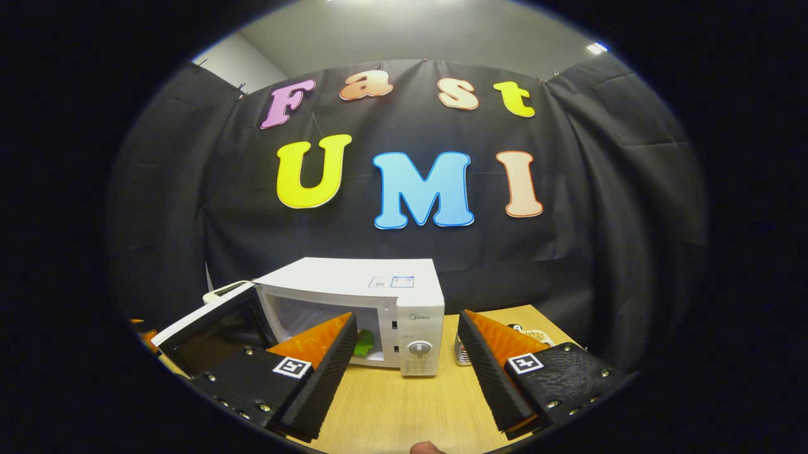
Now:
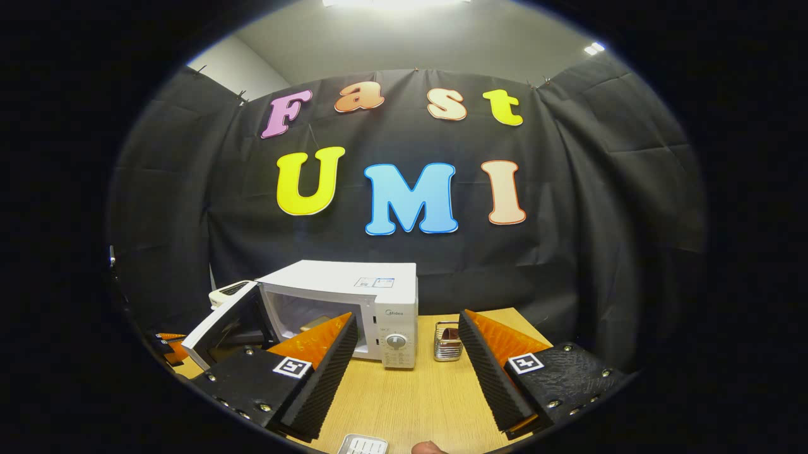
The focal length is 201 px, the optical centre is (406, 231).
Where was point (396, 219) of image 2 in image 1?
[408, 211]
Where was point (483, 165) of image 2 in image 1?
[498, 155]
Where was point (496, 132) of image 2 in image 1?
[509, 122]
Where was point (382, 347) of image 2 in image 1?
[402, 355]
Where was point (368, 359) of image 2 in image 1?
[384, 367]
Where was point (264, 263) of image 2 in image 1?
[263, 261]
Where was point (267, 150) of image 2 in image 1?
[267, 141]
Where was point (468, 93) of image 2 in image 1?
[479, 84]
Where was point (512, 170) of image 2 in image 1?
[527, 161]
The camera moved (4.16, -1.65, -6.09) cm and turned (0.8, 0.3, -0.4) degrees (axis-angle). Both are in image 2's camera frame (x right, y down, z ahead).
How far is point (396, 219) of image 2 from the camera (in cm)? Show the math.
Match in image 1: (408, 211)
Lens distortion: small
Corrected for the turn = (408, 211) rotated by (-0.8, -0.3, 0.4) degrees = (407, 214)
Disparity in x = 407 - 396 = 11 px
Pixels from centre = 407 - 406 = 1 px
Depth = (focal length * move right - pixels from centre * move ahead) / disparity = (201 * 4.16 - 1 * (-6.09)) / 11 = (836.16 - (-6.09)) / 11 = 842.25 / 11 = 76.6 cm
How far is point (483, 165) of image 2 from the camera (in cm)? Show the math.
Match in image 1: (498, 155)
Lens distortion: too large to triangulate
Depth by eye: about 75.5 cm
